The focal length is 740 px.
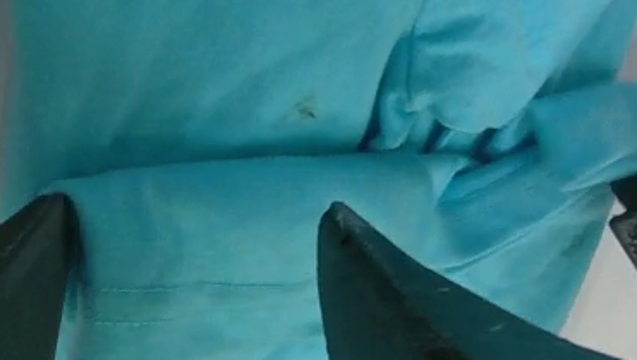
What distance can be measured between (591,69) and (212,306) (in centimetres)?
15.7

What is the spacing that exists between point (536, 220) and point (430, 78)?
66 mm

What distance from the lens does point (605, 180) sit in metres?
0.252

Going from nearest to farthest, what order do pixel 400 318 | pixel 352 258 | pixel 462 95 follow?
pixel 400 318, pixel 352 258, pixel 462 95

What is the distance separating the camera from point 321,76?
6.88 inches

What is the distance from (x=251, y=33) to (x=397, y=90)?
0.048 metres

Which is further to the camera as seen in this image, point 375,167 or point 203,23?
point 375,167

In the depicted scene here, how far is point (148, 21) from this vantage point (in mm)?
143

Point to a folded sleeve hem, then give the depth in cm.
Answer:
[203,280], 16.4 cm

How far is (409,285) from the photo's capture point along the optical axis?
0.340 ft

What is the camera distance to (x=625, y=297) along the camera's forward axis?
0.429 metres

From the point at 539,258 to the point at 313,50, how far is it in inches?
5.52

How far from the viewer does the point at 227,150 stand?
6.75 inches

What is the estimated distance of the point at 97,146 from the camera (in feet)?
0.493

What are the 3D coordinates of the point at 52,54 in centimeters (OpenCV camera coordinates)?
(-5.1, -2.4, 13.6)

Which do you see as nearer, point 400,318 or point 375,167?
point 400,318

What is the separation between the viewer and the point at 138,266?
0.498 ft

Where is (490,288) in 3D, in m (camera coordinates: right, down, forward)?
(0.055, 0.036, 0.263)
